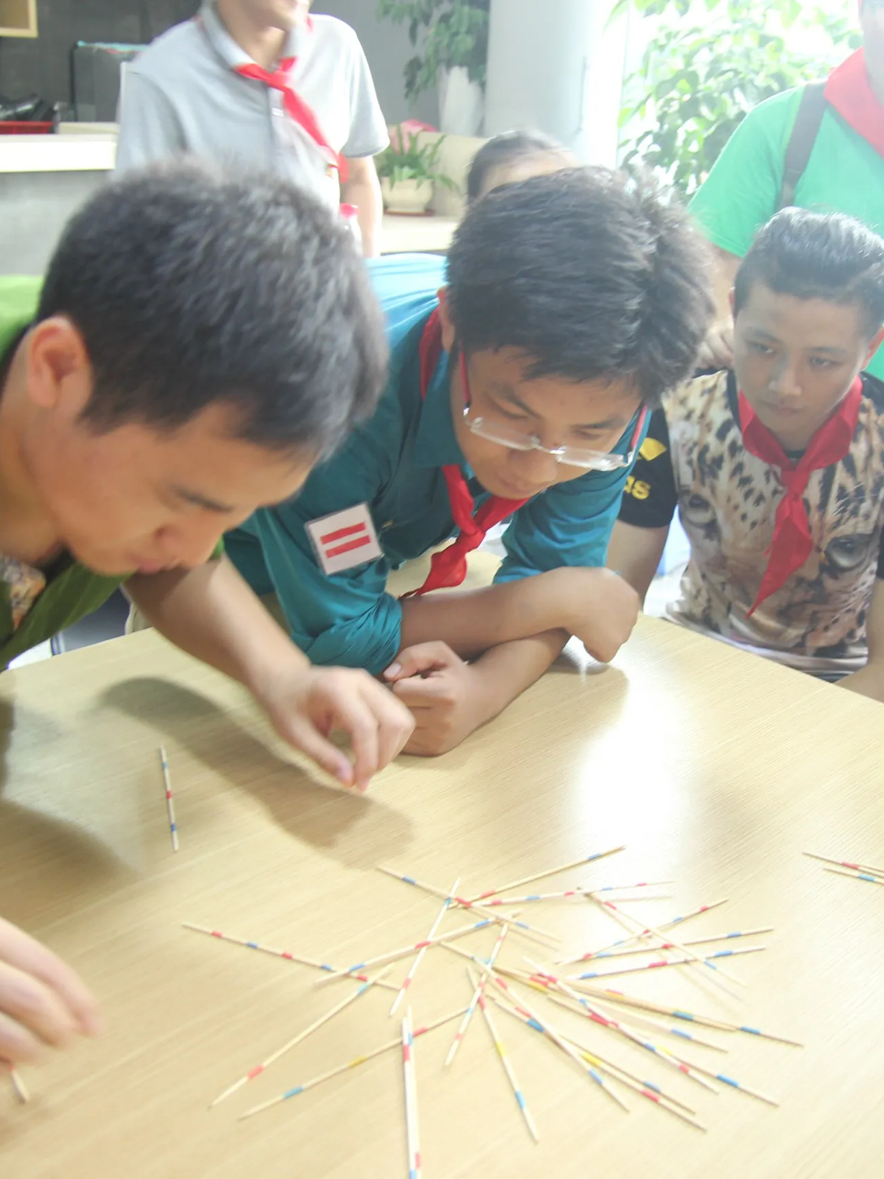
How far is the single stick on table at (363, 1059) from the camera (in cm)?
83.3
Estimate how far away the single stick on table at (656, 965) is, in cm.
96.4
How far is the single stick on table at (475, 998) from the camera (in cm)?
90.9
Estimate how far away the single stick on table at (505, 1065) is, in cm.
84.8
